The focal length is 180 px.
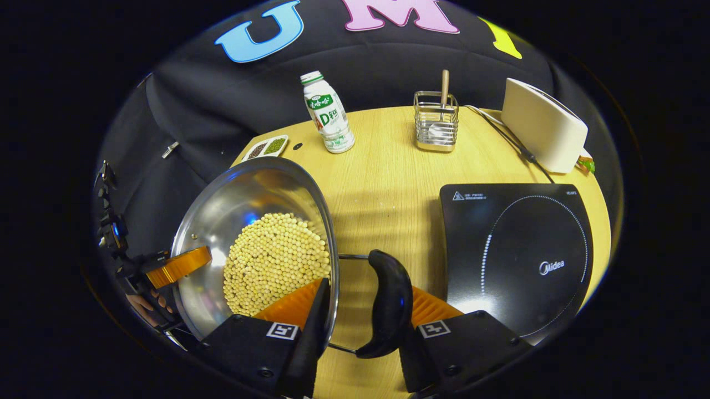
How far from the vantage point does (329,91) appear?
0.25 meters

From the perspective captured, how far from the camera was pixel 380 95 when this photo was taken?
498 millimetres

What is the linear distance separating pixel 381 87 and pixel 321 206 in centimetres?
56.9

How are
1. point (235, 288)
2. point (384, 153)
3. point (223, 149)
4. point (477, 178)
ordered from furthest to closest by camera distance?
point (223, 149), point (384, 153), point (477, 178), point (235, 288)

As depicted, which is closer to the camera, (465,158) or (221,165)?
(465,158)

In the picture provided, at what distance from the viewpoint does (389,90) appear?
1.555 feet

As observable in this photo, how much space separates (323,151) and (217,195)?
250 mm

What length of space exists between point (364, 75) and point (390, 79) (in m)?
0.09

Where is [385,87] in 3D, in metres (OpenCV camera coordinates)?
(0.099, -0.440, 0.467)

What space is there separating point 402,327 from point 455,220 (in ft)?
0.43

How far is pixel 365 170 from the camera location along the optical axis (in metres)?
0.30

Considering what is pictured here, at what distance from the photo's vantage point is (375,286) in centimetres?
19.2

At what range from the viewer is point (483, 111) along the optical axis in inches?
13.62

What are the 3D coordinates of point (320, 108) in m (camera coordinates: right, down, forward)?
(-0.062, -0.189, 0.264)

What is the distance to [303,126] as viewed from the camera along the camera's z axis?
50.4 centimetres

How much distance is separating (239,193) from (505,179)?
0.41m

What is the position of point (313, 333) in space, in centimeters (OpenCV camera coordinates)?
(-2.2, 7.4, 6.4)

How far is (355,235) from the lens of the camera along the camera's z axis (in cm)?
23.5

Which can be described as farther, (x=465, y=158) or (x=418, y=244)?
(x=465, y=158)

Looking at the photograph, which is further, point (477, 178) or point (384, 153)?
point (384, 153)

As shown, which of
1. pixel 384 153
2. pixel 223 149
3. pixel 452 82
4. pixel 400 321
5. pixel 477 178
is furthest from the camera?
pixel 223 149

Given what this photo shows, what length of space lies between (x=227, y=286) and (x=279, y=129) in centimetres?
59.0

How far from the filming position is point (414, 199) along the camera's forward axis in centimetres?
24.4
